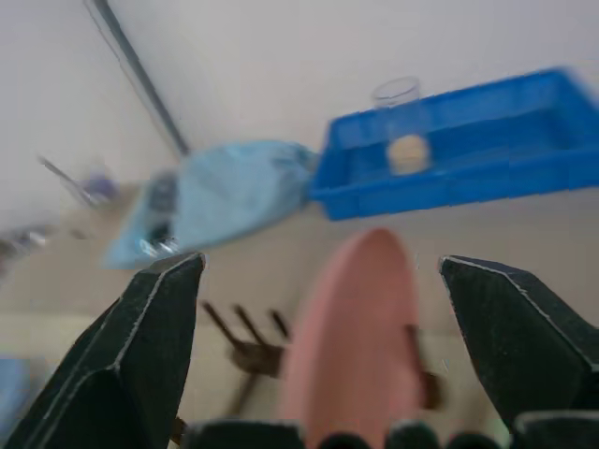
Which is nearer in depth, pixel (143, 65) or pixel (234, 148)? pixel (234, 148)
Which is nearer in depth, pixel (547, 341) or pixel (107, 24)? pixel (547, 341)
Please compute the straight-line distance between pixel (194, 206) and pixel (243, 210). approximately 9cm
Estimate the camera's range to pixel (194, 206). approximately 60cm
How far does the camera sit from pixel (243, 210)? approximately 57cm
